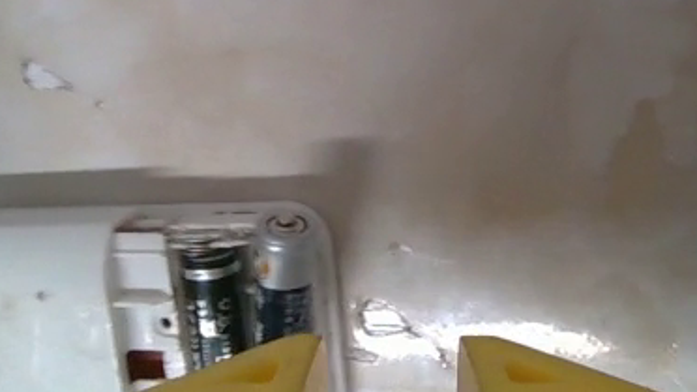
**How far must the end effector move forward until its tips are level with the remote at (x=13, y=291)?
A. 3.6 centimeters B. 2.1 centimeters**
A

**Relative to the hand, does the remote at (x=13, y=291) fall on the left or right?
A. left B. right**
A

